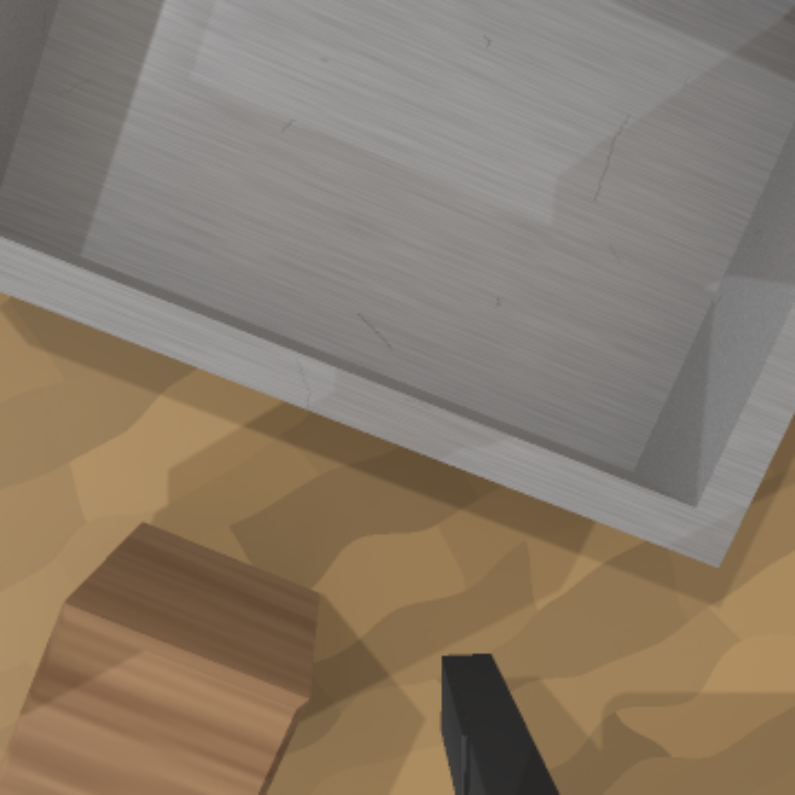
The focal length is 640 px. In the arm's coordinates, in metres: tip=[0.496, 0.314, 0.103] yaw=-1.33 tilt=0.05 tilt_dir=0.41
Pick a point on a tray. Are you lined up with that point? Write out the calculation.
Tray: at (438, 208)
Going straight down, the gripper lands at: (211, 623)
Offset right in the picture ≈ 0.043 m
Offset up in the picture ≈ 0.075 m
Picture right, in the arm's axes = (cos(yaw), sin(yaw)) = (cos(-1.33), sin(-1.33)) = (0.238, -0.971)
Picture up, in the arm's axes = (-sin(yaw), cos(yaw)) = (0.971, 0.238)
Move = offset right * picture right + offset up * picture up = 0.043 * (0.238, -0.971) + 0.075 * (0.971, 0.238) = (0.083, -0.024) m
Goal = tip + move = (0.496, 0.314) + (0.083, -0.024) = (0.579, 0.290) m
Distance to move = sqrt(0.083^2 + (-0.024)^2) = 0.086 m
Lined up (within 0.02 m)? 0.086 >= 0.02, so no
